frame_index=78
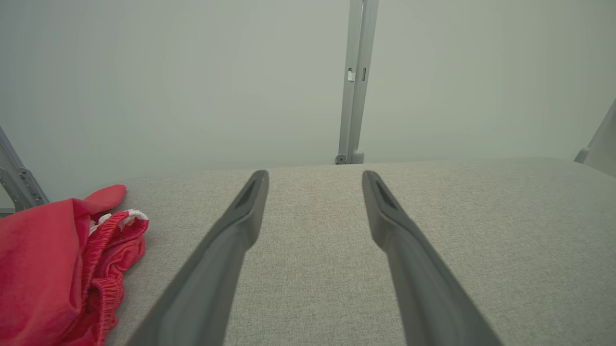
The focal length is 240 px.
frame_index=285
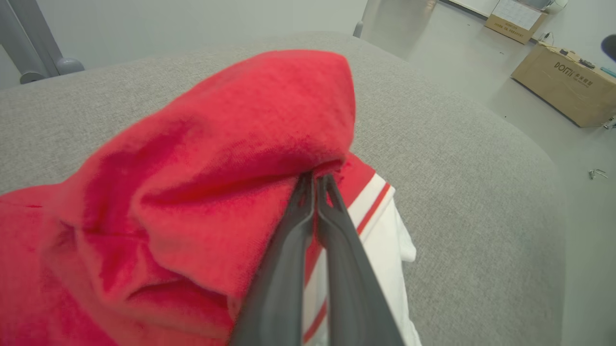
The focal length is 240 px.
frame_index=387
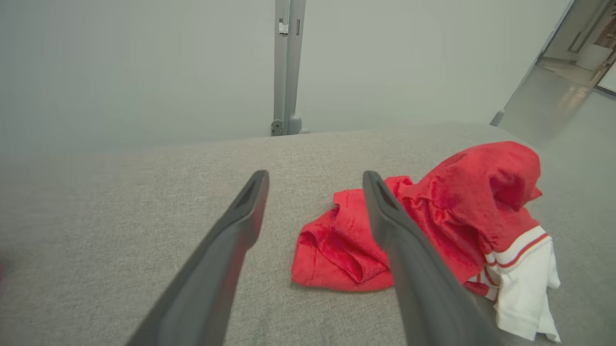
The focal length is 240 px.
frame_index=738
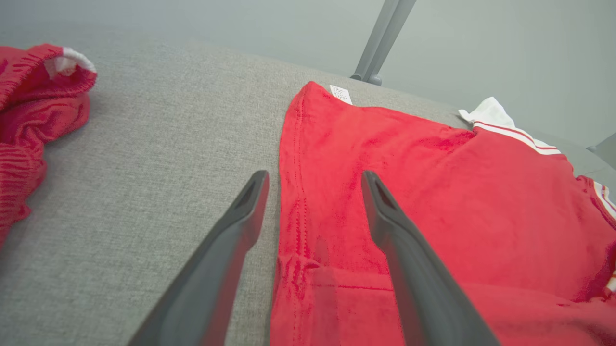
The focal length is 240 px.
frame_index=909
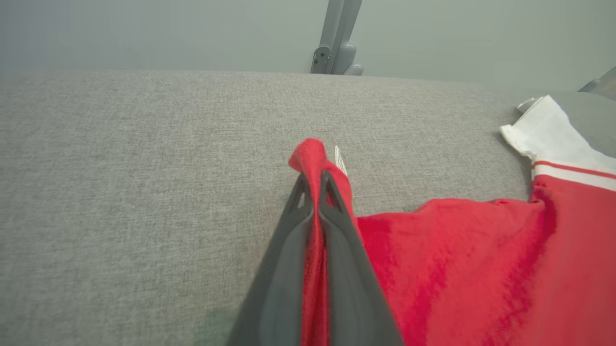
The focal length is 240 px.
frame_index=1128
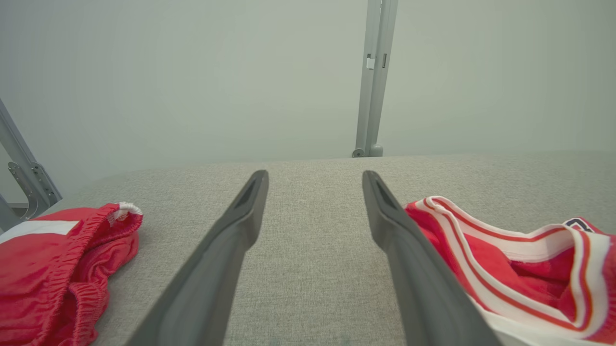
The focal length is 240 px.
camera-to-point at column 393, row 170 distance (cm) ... 36
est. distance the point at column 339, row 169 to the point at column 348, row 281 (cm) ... 19
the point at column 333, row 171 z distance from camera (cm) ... 36
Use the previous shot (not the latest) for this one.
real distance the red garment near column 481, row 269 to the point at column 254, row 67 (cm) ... 50
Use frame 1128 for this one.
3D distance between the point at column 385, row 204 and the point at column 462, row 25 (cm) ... 70
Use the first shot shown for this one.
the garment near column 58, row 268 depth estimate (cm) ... 16
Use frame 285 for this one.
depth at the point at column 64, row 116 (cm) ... 17
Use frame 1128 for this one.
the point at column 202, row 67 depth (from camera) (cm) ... 57
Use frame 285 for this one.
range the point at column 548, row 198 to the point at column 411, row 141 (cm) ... 17
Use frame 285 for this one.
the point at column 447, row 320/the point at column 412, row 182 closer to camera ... point at column 447, row 320
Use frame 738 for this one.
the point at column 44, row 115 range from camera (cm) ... 14
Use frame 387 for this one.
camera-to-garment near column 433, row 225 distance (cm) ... 21
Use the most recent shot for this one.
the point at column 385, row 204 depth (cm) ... 8
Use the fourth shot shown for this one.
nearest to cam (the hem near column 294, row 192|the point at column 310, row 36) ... hem near column 294, row 192
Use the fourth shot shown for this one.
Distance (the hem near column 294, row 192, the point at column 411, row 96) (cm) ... 29
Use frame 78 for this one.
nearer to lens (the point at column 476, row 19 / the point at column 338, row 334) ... point at column 338, row 334
